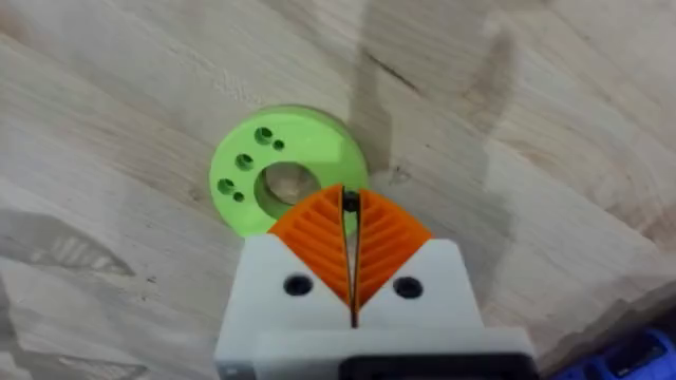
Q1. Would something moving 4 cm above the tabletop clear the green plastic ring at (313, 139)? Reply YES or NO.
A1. YES

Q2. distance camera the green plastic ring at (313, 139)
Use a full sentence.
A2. From the viewpoint of this photo, the green plastic ring at (313, 139) is 19.8 cm away.

